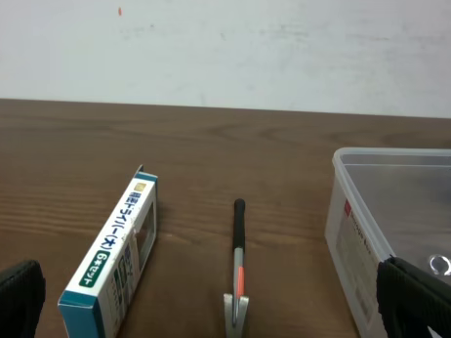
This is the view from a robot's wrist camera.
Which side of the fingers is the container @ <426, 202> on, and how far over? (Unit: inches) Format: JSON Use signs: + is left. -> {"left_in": -8.3}
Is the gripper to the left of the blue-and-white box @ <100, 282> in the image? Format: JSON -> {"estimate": false}
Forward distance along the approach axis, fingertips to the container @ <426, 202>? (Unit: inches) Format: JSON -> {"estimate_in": 8.0}
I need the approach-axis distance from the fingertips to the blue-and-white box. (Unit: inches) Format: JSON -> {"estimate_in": 2.8}
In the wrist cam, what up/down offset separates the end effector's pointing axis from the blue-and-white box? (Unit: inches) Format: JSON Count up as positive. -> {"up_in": -3.2}
